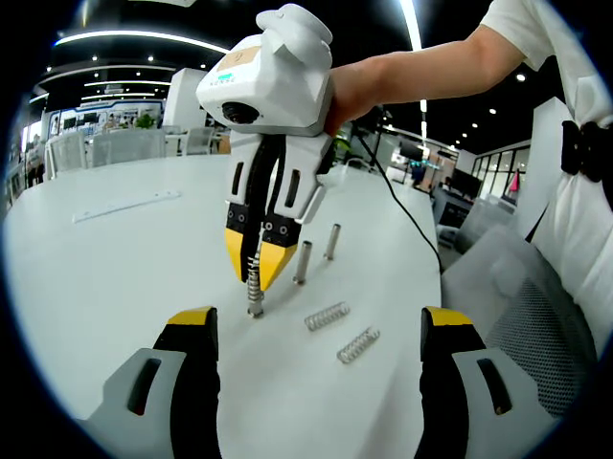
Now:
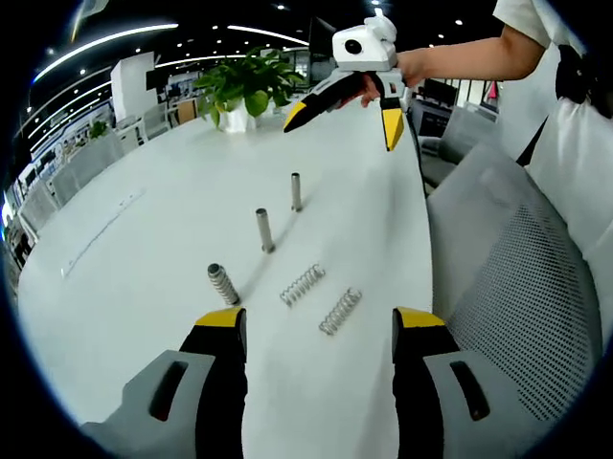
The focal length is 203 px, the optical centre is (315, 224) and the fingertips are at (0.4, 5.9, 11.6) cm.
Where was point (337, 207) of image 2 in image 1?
[364, 264]
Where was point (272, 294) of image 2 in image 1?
[297, 317]
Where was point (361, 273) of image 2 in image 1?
[380, 319]
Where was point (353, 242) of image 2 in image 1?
[376, 294]
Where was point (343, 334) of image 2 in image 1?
[357, 365]
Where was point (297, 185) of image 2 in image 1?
[335, 236]
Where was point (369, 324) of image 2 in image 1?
[380, 361]
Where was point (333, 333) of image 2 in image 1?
[349, 363]
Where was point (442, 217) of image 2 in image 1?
[454, 291]
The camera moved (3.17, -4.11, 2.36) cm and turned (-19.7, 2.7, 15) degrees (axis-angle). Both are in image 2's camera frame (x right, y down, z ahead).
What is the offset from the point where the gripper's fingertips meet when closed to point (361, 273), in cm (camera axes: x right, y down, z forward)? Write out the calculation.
Same point in image 1: (380, 319)
Lens distortion: too large to triangulate
Estimated depth ≈ 21.7 cm
Right of the camera ≈ 5.2 cm
Down from the camera ≈ 5.4 cm
Offset = (right, down, depth) - fingertips = (5.2, 5.4, 21.7) - (0.4, 5.9, 11.6) = (4.8, -0.5, 10.1) cm
Would the fingertips close on that exact spot? no
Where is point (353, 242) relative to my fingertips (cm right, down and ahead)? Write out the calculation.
Same point in image 1: (376, 294)
Lens distortion: too large to triangulate
Estimated depth ≈ 25.1 cm
Right of the camera ≈ 4.9 cm
Down from the camera ≈ 2.3 cm
Offset = (right, down, depth) - fingertips = (4.9, 2.3, 25.1) - (0.4, 5.9, 11.6) = (4.5, -3.6, 13.5) cm
Would the fingertips close on that exact spot? no
